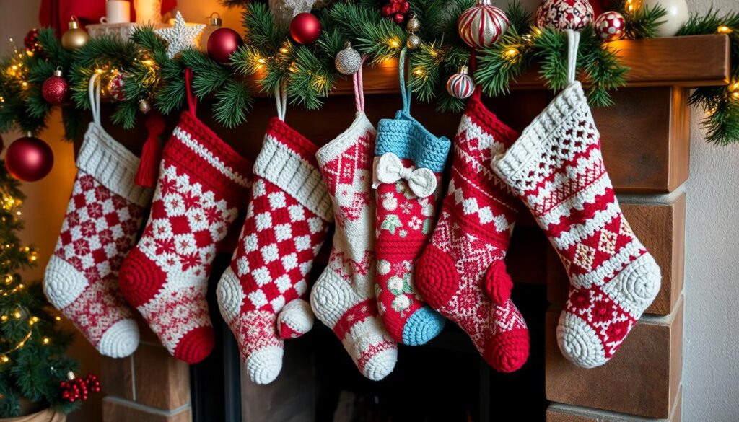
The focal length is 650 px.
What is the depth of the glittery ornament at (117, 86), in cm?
142.3
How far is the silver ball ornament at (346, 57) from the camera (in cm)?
117.2
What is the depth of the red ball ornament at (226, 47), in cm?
129.7
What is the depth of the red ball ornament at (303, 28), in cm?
120.5
